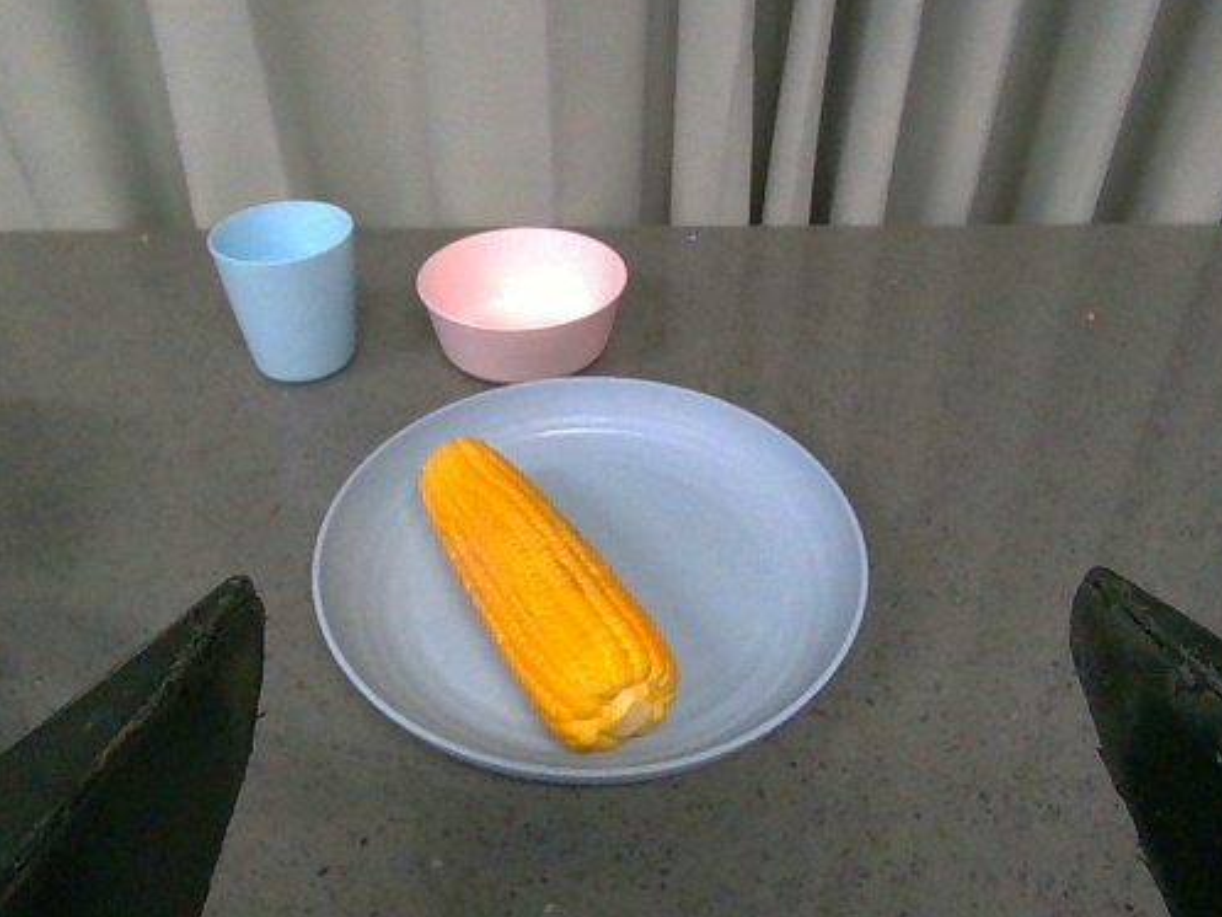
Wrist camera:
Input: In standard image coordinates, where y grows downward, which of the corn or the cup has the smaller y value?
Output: the cup
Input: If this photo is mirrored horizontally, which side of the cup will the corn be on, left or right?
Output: left
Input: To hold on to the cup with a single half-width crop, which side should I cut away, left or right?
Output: right
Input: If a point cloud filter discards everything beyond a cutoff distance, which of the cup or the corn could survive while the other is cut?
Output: the corn
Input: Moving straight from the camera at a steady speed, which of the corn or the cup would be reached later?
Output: the cup
